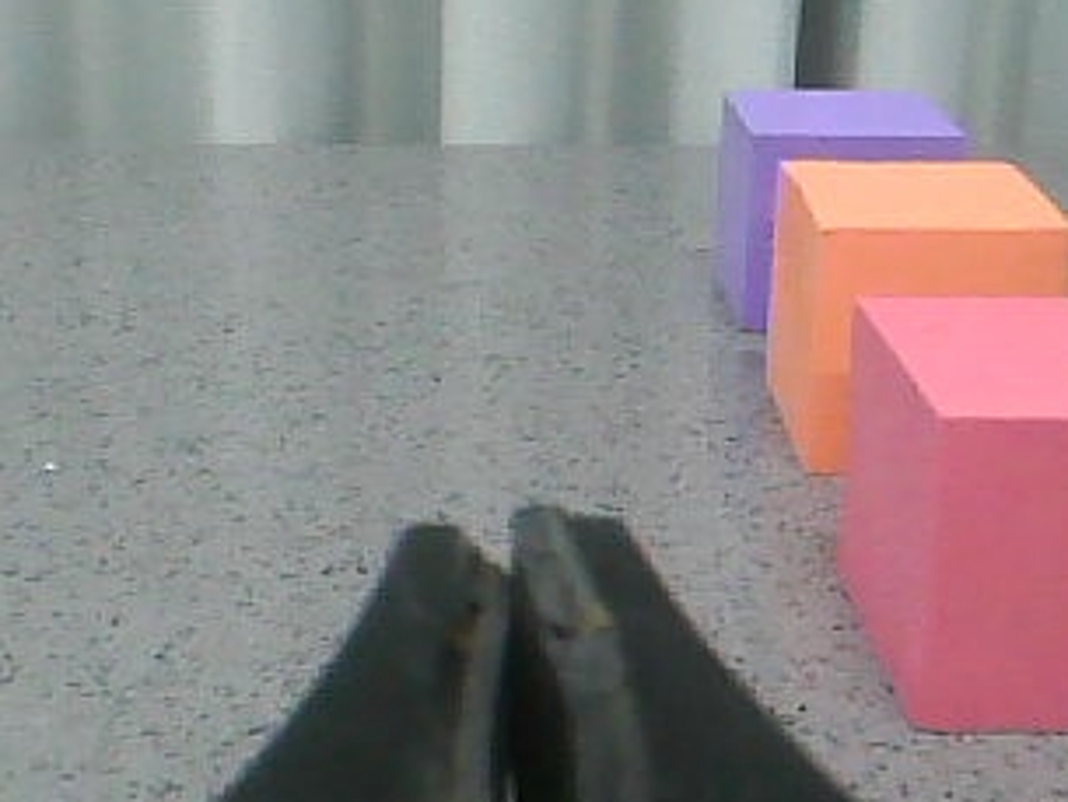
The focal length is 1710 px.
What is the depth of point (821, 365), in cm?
40.2
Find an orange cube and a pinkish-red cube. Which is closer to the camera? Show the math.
Orange cube: at (964, 225), depth ~ 39.2 cm
Pinkish-red cube: at (1066, 488), depth ~ 29.1 cm
Compare the depths: 29.1 < 39.2
Closer: pinkish-red cube
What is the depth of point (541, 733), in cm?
10.3
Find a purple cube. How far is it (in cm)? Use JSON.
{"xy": [768, 127], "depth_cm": 49.2}
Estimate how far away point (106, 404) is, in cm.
44.2
